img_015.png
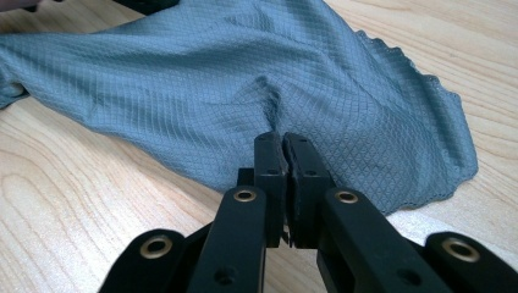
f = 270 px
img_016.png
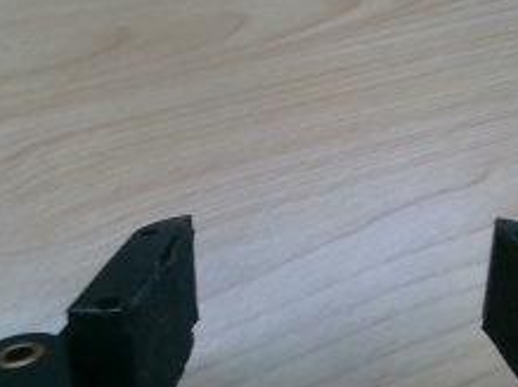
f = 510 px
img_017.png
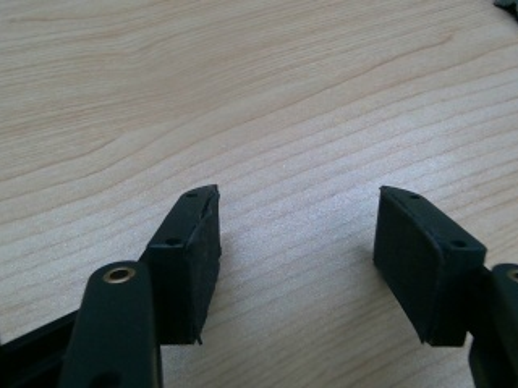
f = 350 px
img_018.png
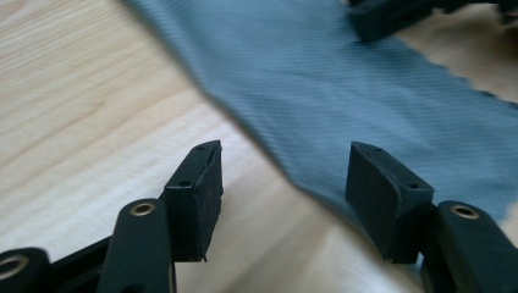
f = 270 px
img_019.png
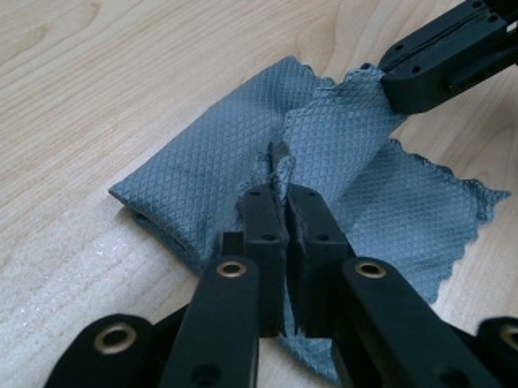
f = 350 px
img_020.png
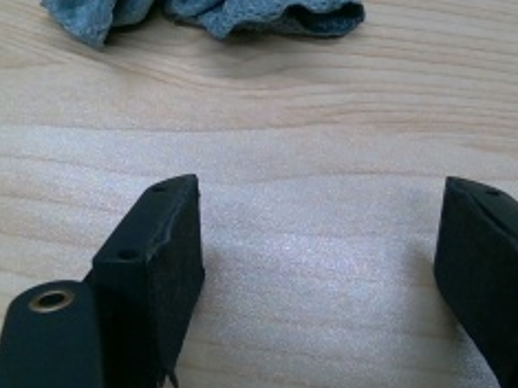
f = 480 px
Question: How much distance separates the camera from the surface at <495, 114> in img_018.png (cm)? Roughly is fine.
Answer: 14 centimeters.

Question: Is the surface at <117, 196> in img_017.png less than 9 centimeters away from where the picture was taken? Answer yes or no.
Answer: No.

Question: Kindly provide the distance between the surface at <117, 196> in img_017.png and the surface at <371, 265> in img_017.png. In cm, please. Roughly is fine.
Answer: 8 centimeters.

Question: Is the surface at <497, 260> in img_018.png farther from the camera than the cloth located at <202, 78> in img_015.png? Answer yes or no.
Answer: No.

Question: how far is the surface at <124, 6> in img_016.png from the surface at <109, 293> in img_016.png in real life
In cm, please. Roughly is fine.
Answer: 15 centimeters.

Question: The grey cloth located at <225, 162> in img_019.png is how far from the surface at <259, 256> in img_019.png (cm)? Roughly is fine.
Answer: 7 centimeters.

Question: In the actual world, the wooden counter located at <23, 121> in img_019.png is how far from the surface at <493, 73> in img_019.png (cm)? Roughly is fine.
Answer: 19 centimeters.

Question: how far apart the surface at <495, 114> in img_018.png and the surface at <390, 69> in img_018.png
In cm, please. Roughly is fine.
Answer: 6 centimeters.

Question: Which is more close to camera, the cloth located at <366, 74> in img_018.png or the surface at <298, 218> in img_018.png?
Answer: The surface at <298, 218> in img_018.png.

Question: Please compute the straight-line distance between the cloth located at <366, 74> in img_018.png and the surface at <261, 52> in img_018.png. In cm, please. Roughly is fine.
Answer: 6 centimeters.

